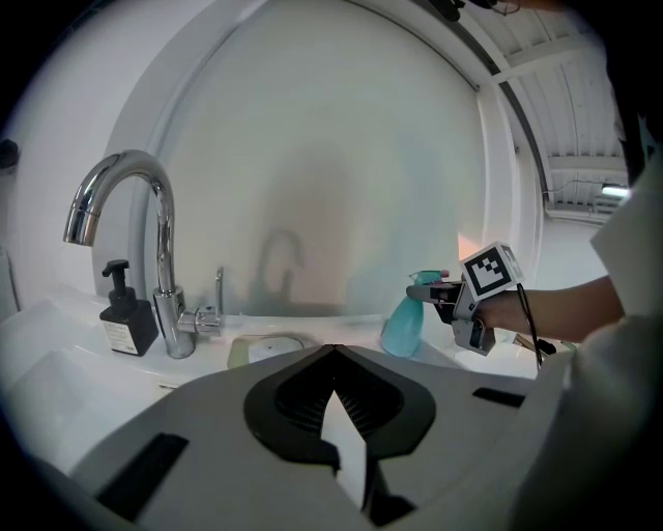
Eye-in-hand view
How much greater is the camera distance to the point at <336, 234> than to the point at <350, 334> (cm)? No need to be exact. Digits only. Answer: 11
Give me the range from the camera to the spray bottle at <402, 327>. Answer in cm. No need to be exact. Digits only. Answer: 31
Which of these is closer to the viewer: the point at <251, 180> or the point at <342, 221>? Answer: point at <251, 180>
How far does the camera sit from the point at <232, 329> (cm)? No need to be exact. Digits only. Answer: 23
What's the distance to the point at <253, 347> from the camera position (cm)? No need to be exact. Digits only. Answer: 22
